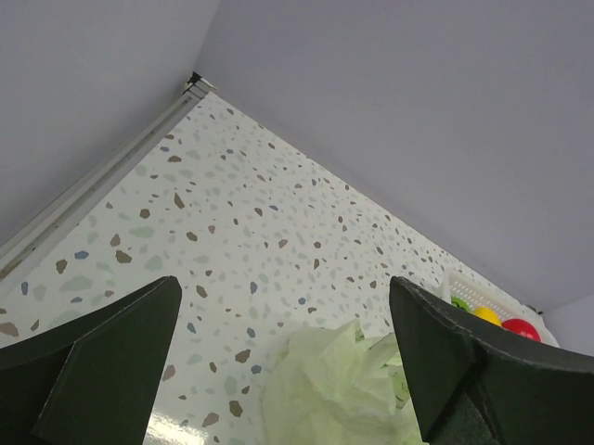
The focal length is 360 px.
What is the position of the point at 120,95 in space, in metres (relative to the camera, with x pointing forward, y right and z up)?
(0.533, -0.272, 0.193)

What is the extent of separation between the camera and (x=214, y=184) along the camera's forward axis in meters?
0.64

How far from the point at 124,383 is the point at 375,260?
0.70 meters

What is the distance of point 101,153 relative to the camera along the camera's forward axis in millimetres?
571

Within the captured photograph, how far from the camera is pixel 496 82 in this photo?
2.278ft

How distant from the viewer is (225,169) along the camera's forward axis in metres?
0.68

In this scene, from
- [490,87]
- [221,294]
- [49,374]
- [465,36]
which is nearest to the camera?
[49,374]

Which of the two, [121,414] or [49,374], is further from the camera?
[121,414]

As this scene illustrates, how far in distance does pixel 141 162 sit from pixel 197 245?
0.17 meters

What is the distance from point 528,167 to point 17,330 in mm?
934

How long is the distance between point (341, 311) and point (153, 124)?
1.584 feet

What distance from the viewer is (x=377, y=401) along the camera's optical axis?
0.34m

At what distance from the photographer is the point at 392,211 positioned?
0.94m

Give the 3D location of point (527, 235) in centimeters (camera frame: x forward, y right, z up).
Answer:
(91.3, 57.2, -2.4)

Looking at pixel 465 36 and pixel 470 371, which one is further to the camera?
pixel 465 36

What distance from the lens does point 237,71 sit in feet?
2.59

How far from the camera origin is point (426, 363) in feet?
0.35

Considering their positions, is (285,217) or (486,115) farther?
(486,115)

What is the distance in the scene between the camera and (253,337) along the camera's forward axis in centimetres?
51.5

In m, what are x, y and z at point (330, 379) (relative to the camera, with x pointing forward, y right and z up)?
(0.376, 0.029, -0.161)

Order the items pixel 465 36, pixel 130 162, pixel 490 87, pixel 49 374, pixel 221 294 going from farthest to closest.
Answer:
1. pixel 490 87
2. pixel 465 36
3. pixel 130 162
4. pixel 221 294
5. pixel 49 374

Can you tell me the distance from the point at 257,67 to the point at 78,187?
0.45 meters
